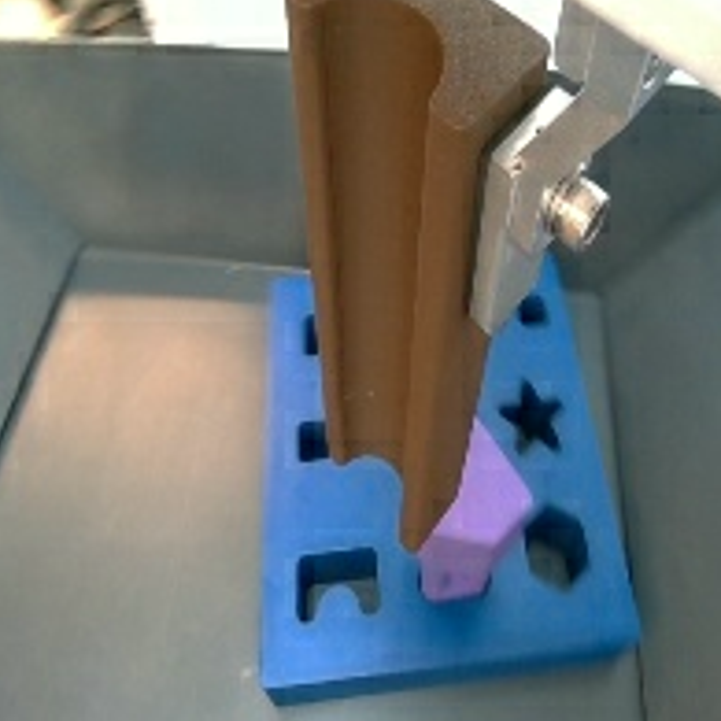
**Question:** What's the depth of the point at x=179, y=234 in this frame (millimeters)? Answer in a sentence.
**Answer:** It's 536 mm away.

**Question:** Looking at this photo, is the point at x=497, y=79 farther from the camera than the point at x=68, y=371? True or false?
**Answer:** false

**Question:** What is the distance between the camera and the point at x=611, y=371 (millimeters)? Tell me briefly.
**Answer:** About 467 mm.

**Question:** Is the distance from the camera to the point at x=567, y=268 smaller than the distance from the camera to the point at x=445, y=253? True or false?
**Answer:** false

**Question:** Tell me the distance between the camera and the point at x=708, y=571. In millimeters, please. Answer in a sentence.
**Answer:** It's 358 mm away.

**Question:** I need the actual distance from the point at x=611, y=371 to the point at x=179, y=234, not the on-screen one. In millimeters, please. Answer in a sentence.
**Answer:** I get 392 mm.

